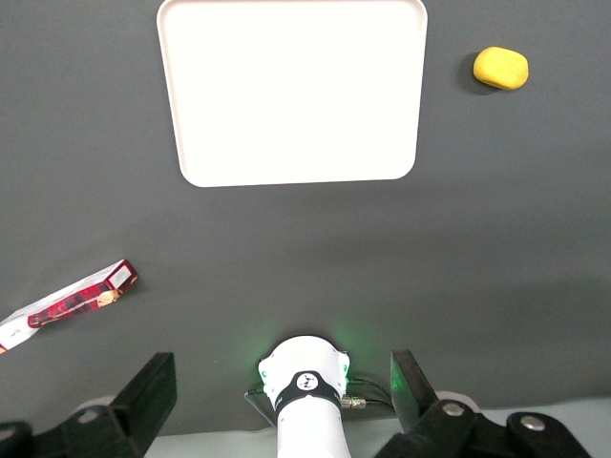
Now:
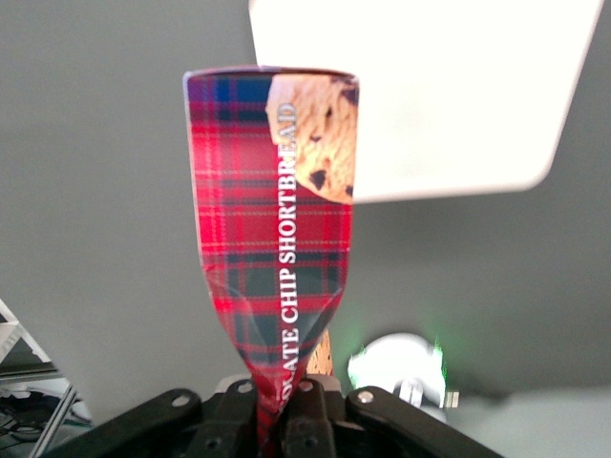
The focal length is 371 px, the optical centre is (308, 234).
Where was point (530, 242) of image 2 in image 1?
[418, 273]
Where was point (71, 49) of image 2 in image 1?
[17, 57]
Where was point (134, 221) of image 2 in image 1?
[53, 215]
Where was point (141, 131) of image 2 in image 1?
[70, 132]
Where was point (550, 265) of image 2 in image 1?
[439, 298]
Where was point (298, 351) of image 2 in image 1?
moved
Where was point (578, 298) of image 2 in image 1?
[470, 334]
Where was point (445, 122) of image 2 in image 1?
[330, 152]
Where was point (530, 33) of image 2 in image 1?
[389, 88]
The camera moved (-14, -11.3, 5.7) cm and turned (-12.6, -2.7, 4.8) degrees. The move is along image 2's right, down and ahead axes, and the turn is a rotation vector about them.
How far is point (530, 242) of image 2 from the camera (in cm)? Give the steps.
Match in image 1: (418, 273)
Lens distortion: small
Corrected for the turn = (418, 273) rotated by (12.6, 2.7, -4.8) degrees = (437, 181)
Parallax in x = 437 - 530 = -93 px
Pixels from centre = 437 - 308 = 129 px
Depth = (focal length × move right - pixels from centre × move ahead) / parallax = (371 × (-14) - 129 × 5.7) / (-93) = (-5194 - 735.3) / (-93) = -5929.3 / (-93) = 63.8 cm
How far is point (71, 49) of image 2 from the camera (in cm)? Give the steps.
Match in image 1: (17, 57)
Lens distortion: small
Corrected for the turn = (17, 57) rotated by (12.6, 2.7, -4.8) degrees = (-10, -18)
Parallax in x = -10 - 71 = -81 px
Pixels from centre = -10 - 308 = -318 px
Depth = (focal length × move right - pixels from centre × move ahead) / parallax = (371 × (-14) - (-318) × 5.7) / (-81) = (-5194 - (-1812.6)) / (-81) = -3381.4 / (-81) = 41.7 cm
